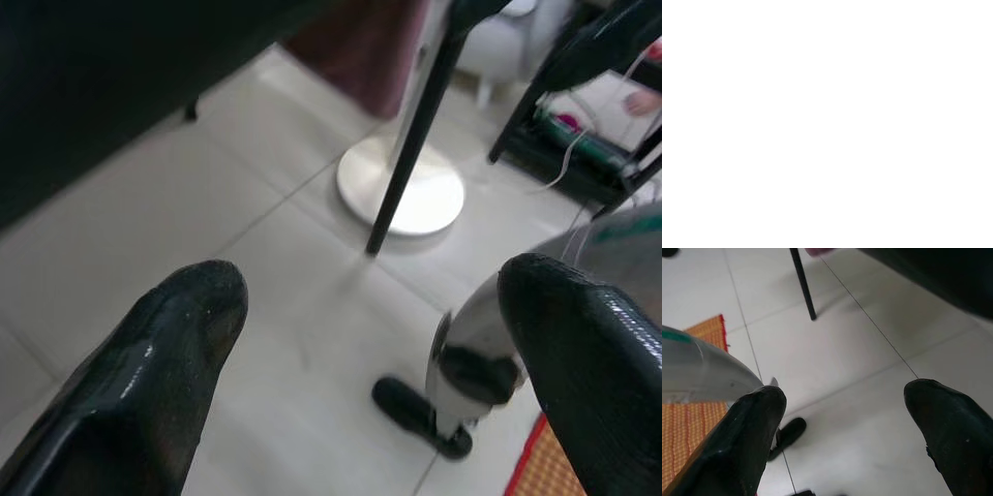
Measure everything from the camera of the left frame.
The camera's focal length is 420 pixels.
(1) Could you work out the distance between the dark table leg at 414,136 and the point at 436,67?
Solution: 11.4 cm
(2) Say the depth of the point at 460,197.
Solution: 99.0 cm
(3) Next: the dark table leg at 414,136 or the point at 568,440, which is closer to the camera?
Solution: the point at 568,440
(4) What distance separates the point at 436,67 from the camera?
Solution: 51.6 cm
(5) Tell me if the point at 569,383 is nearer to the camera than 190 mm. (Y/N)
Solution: Y
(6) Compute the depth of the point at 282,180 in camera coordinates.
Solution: 98.6 cm
